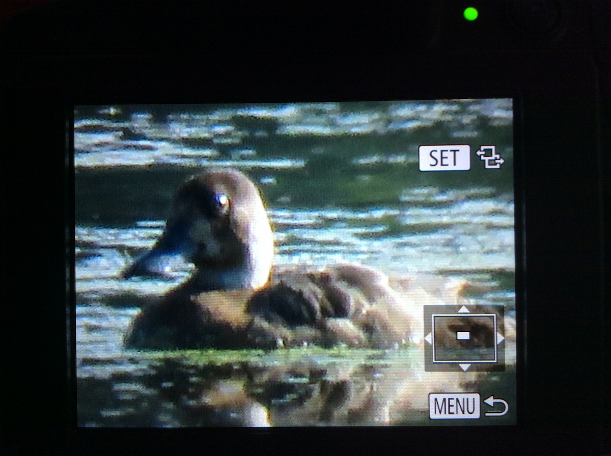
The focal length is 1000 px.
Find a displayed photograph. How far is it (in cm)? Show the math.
Position in the image: (295, 263)
Edges: (75, 266), (515, 263)
Size in the image = sqrt((515 - 75)**2 + (266 - 263)**2) = 440 px
Physical size ~ 6.1 cm
Distance = focal length * physical size / size in the image = 1000 * 6.1 / 440 = 13.9 cm
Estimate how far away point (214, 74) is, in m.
0.139
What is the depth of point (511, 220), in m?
0.138
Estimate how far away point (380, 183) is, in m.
0.138
